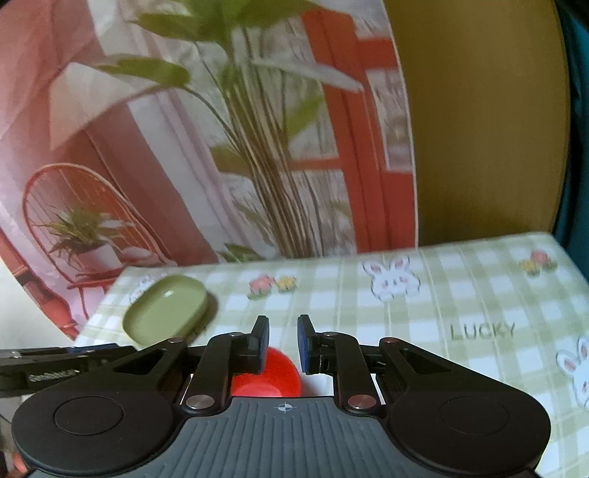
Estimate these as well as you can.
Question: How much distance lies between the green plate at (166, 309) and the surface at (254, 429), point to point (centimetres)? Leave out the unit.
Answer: 45.4

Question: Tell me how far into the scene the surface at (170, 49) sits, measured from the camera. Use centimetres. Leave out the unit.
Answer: 28.7

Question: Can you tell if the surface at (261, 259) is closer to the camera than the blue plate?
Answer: no blue plate in this image

